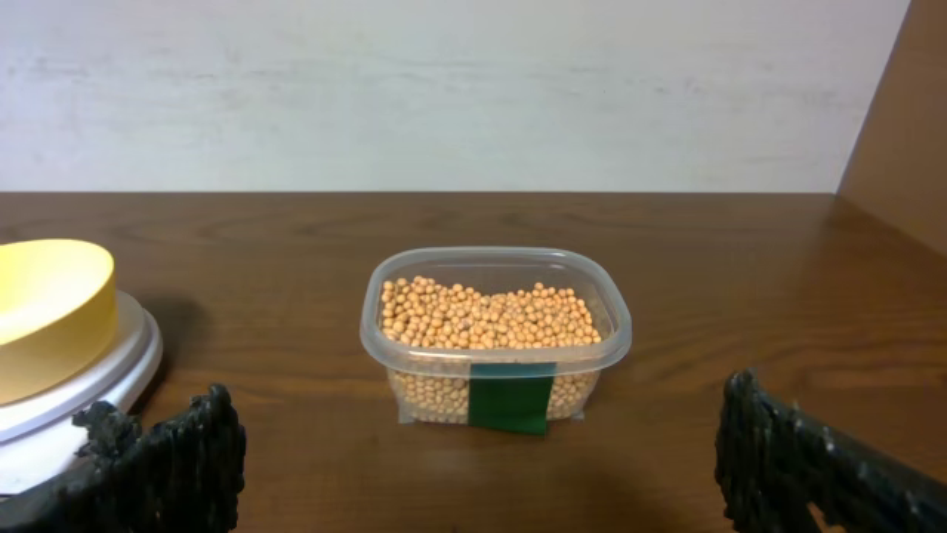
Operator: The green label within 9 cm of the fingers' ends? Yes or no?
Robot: no
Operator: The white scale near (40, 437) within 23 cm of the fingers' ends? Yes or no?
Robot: no
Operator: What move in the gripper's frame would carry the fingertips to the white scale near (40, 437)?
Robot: left by 23.2 cm, down by 12.1 cm, forward by 12.2 cm
